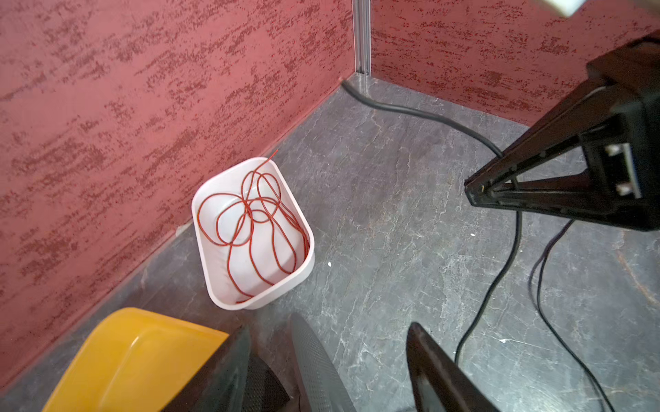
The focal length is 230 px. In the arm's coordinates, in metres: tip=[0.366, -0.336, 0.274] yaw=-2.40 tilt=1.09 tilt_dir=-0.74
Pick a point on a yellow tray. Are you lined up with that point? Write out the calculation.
Yellow tray: pixel (138, 358)
Spot straight below the gripper: (360, 368)
Offset right in the picture ≈ -0.333 m
Offset up in the picture ≈ 0.017 m
Picture right, in the arm's axes = (cos(yaw), sin(yaw)) = (cos(-2.40), sin(-2.40)) = (-0.737, -0.675)
Picture up, in the arm's axes = (-sin(yaw), cos(yaw)) = (0.675, -0.737)
Move = offset right × picture right + offset up × picture up = -0.333 × (-0.737, -0.675) + 0.017 × (0.675, -0.737) = (0.257, 0.212) m
New position = tip + move = (0.366, -0.336) + (0.257, 0.212) = (0.623, -0.124) m
Distance to move = √(0.257² + 0.212²) = 0.333 m
Lined up (within 0.02 m)? 0.333 ≥ 0.02, so no
